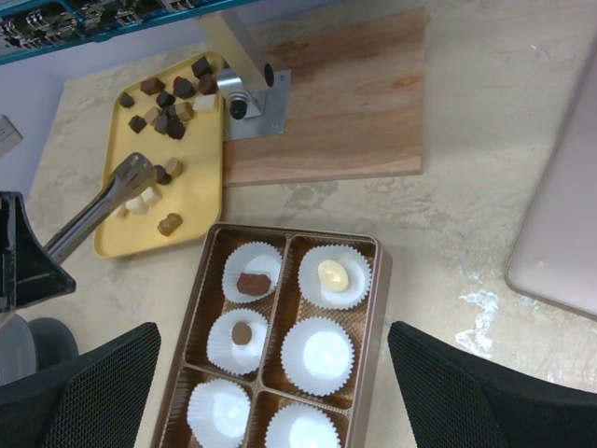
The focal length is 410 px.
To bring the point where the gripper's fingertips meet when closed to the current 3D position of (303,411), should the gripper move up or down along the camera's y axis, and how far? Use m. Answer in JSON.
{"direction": "down", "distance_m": 0.140}

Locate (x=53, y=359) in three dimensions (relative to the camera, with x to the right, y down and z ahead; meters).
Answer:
(-0.353, 0.196, 0.561)

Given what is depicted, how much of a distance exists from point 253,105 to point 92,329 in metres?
0.385

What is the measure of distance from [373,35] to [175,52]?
0.355 m

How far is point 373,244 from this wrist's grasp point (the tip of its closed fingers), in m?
0.262

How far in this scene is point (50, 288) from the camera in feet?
1.206

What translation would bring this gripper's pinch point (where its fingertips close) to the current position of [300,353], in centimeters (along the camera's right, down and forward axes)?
(1.1, 9.3, 26.4)

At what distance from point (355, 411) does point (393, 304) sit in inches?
4.41

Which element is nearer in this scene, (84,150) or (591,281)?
(591,281)

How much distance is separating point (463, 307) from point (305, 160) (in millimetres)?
242

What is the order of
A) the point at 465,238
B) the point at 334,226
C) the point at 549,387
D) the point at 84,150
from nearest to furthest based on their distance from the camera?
the point at 549,387
the point at 465,238
the point at 334,226
the point at 84,150

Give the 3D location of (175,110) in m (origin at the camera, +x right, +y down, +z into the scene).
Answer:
(-0.182, -0.168, 0.592)

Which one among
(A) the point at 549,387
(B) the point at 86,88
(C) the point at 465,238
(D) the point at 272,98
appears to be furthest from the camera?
(B) the point at 86,88

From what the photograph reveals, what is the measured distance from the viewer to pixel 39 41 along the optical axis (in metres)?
0.283

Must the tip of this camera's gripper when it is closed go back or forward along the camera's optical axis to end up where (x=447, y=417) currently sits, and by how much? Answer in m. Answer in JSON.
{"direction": "back", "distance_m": 0.048}

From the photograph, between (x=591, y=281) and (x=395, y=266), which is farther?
(x=395, y=266)

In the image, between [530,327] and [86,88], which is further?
[86,88]

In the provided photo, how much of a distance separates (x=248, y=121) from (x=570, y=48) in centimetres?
37.2

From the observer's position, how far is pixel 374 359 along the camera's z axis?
15.12 inches

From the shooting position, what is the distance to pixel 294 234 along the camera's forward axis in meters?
0.427

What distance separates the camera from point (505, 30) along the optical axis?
464 millimetres

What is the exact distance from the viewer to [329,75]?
0.527 meters

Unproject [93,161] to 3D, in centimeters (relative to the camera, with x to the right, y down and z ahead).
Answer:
(-35.6, -10.9, 68.6)

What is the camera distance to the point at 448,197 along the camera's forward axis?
426mm

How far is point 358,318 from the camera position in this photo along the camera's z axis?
407mm

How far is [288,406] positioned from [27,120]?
738mm

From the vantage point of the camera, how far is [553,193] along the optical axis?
15.03 inches
